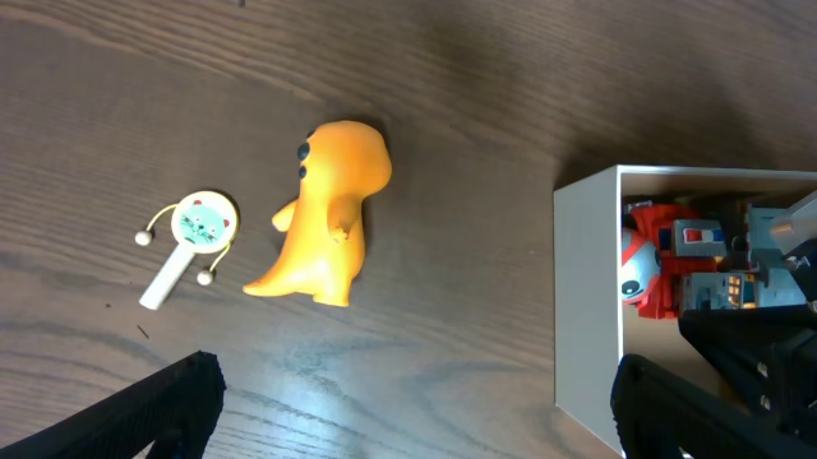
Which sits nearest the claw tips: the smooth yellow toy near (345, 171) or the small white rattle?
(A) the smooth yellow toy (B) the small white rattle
(A)
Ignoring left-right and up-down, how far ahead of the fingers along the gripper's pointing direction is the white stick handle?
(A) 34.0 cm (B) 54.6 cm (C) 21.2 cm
(C)
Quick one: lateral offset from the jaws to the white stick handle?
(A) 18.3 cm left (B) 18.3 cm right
(A)
